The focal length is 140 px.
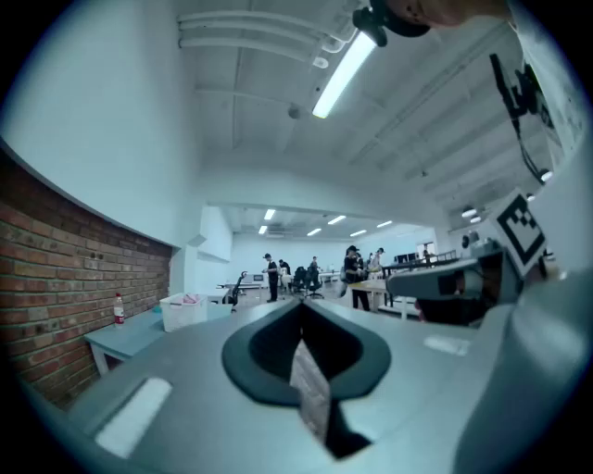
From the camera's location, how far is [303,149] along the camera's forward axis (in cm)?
264.9

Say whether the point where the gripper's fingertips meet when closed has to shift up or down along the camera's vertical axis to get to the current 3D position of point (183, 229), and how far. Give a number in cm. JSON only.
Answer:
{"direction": "up", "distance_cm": 7.3}

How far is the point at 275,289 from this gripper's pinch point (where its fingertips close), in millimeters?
4787

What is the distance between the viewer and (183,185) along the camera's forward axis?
1.391 meters

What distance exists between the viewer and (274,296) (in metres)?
4.374

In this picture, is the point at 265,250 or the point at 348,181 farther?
the point at 265,250

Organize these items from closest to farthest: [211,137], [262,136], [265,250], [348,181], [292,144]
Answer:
[211,137], [262,136], [292,144], [348,181], [265,250]

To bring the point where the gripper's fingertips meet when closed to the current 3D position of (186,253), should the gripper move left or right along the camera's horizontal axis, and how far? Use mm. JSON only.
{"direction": "left", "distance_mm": 1433}

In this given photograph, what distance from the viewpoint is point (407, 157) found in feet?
8.616

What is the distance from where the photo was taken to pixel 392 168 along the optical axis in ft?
11.342

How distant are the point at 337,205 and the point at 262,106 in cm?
208.8

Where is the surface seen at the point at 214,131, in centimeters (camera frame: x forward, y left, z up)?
(170.0, 129.4, 153.2)

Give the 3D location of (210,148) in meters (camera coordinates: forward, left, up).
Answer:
(1.969, 1.504, 1.417)

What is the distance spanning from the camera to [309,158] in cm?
263.4

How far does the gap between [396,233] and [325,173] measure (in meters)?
4.282

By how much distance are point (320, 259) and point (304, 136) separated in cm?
443.9

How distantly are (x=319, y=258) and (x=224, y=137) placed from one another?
4.985 meters

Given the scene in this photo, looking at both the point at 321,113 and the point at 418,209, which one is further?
the point at 418,209

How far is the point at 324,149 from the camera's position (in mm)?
2671

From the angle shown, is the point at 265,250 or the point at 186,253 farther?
the point at 265,250

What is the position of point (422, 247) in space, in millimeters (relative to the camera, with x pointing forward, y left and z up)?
(4542, -5009, -692)

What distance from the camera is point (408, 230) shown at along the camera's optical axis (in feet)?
15.432

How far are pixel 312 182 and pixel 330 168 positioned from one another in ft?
2.143

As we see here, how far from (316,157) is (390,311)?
3502 millimetres

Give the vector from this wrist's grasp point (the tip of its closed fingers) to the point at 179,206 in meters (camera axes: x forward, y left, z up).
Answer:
(1.232, 1.409, 0.334)

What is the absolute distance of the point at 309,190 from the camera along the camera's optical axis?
246.9 centimetres

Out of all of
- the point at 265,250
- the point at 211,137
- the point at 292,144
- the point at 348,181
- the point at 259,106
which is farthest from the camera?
the point at 265,250
